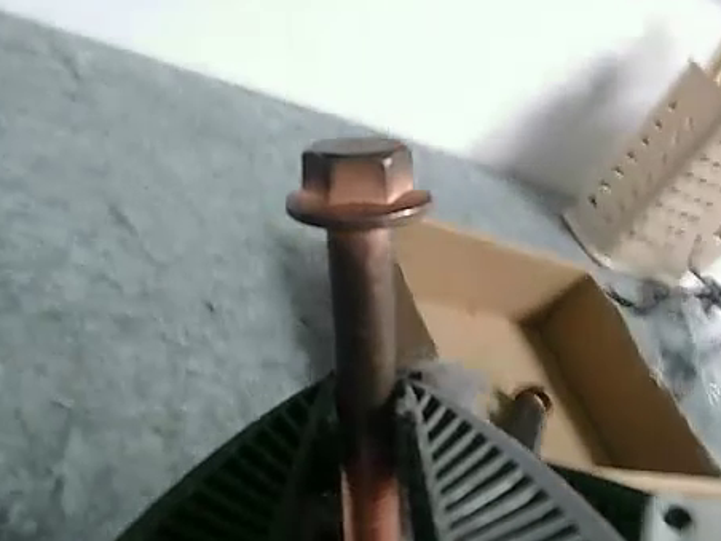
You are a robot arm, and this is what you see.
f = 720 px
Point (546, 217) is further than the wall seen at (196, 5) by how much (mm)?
159 mm
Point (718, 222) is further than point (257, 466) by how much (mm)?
450 mm
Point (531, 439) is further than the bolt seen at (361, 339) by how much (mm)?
219 mm
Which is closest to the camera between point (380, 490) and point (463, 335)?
point (380, 490)
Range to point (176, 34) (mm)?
440 mm
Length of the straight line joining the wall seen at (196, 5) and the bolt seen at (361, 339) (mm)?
381 mm
